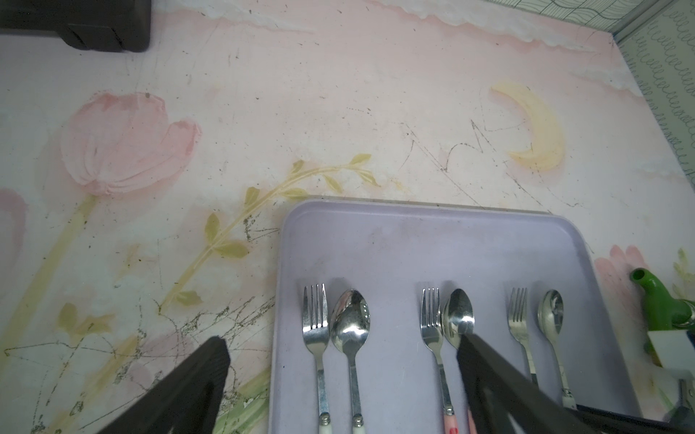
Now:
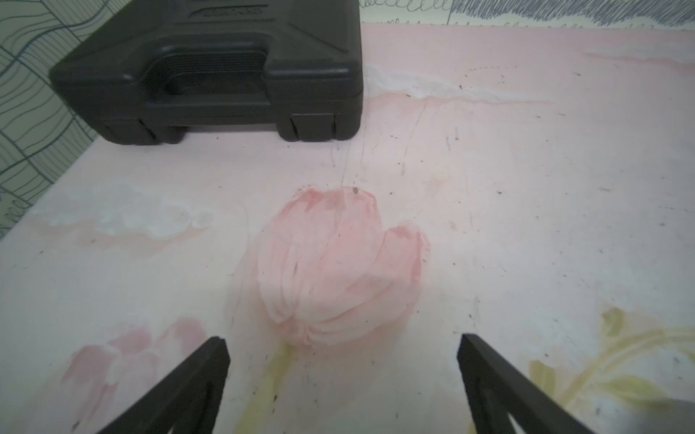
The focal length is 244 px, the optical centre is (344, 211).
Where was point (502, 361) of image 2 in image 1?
on the gripper
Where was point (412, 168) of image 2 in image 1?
[197, 79]
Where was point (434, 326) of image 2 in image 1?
[196, 177]
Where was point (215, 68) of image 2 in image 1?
out of view
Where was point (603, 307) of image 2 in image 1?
[295, 160]
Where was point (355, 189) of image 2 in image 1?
[147, 94]
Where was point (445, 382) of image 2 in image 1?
[198, 201]
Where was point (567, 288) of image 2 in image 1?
[280, 152]
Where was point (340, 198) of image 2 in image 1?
[134, 101]
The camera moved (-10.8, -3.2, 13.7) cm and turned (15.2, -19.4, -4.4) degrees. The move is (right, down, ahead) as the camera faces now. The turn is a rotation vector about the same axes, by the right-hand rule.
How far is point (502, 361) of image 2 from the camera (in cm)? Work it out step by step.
Match in image 1: it moves with the camera, so can't triangulate
Depth by eye ≈ 7.8 cm
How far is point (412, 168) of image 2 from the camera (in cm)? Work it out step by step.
Match in image 1: (197, 79)
Lens distortion: small, but non-square pixels can throw off triangulation
Depth by eye ≈ 20.2 cm
